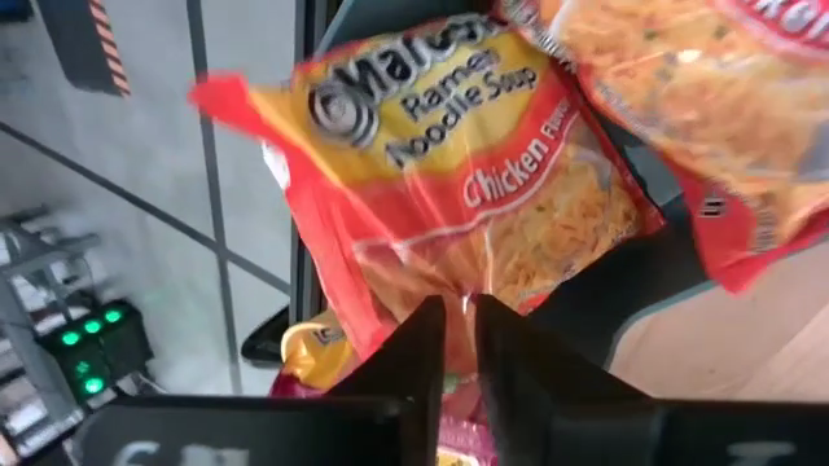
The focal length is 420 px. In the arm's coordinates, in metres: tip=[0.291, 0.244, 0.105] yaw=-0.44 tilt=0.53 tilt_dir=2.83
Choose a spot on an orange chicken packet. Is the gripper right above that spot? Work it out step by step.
Orange chicken packet: at (452, 194)
Going straight down, the gripper lands at: (489, 275)
Error right in the image ≈ -0.016 m
Error up in the image ≈ 0.021 m
Image right, in the arm's axes = (cos(yaw), sin(yaw)) = (cos(-0.44), sin(-0.44)) = (0.905, -0.426)
Image up, in the arm's axes = (-sin(yaw), cos(yaw)) = (0.426, 0.905)
Move = error right * image right + error up * image up = -0.016 * (0.905, -0.426) + 0.021 * (0.426, 0.905) = (-0.006, 0.026) m
Target = tip + move = (0.291, 0.244) + (-0.006, 0.026) = (0.285, 0.270) m
Length of the move = sqrt((-0.006)^2 + 0.026^2) = 0.027 m
Lined up (within 0.02 m)? 0.027 >= 0.02, so no
